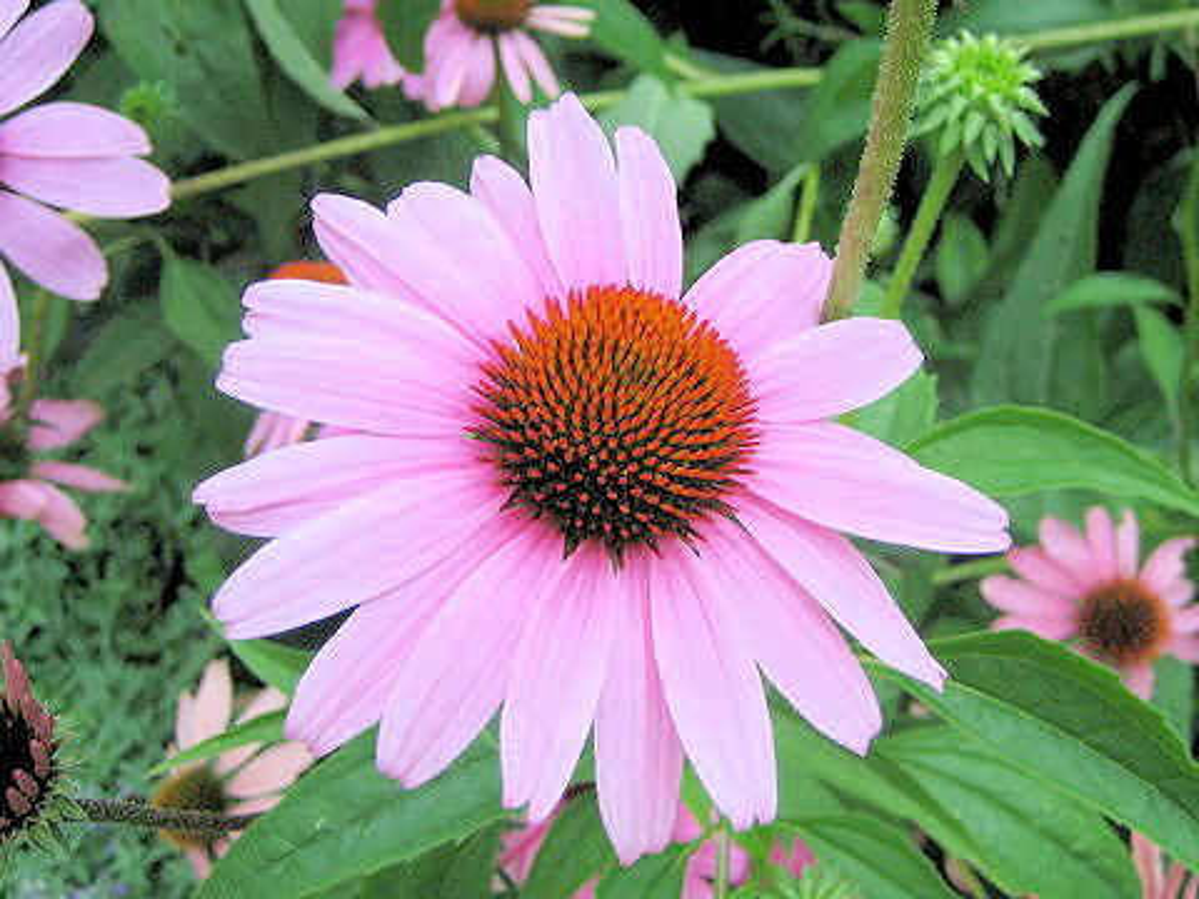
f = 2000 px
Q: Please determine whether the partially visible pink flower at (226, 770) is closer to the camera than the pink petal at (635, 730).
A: No
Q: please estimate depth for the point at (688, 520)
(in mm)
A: About 243 millimetres
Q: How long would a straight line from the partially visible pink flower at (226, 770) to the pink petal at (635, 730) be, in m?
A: About 0.165 metres
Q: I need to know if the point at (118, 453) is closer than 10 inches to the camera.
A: No
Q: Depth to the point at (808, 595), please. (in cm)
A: About 23.4 centimetres
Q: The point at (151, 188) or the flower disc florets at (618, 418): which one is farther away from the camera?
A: The point at (151, 188)
